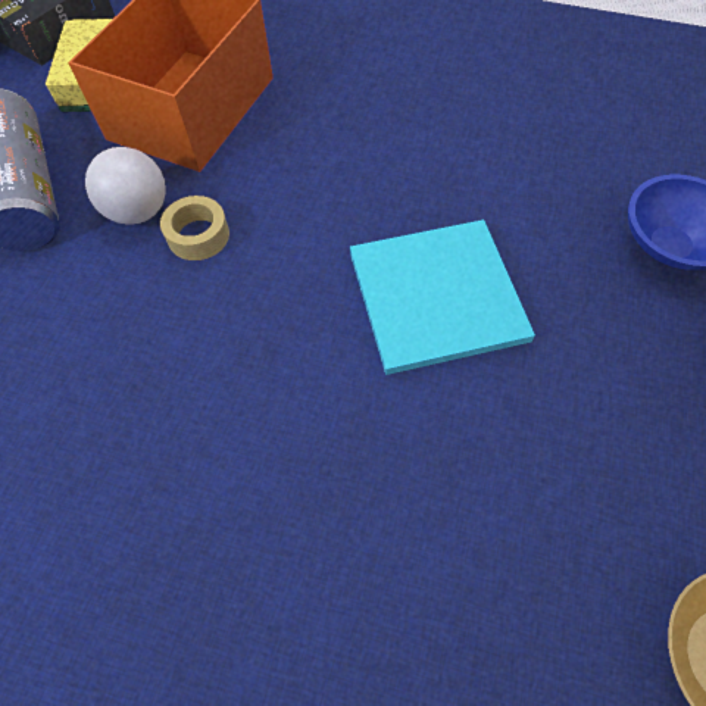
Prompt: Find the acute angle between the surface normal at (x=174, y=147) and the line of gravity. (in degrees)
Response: 90°

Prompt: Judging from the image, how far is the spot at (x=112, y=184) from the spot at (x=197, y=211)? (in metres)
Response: 0.06 meters

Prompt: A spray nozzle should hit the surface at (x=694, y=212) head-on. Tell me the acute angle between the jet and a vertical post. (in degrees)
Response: 43°

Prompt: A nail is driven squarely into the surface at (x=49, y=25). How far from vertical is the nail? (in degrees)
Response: 90°

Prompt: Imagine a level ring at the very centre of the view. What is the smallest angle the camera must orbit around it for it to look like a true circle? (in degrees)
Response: 28°

